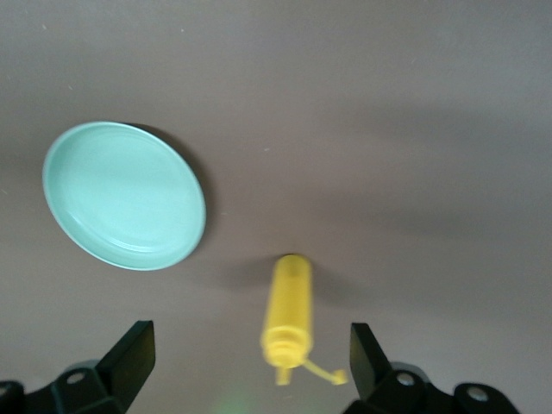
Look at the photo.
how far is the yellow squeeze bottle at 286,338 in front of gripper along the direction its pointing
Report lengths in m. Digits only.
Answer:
0.151
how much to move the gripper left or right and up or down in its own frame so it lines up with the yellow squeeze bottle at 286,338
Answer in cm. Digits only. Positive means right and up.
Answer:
[2.1, -8.5]
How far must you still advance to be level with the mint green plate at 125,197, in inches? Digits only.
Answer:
10.6
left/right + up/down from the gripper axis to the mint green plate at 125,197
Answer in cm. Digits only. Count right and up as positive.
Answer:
[-18.2, 4.2]
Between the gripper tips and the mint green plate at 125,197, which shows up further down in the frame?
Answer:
the gripper tips
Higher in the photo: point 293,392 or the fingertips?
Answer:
the fingertips
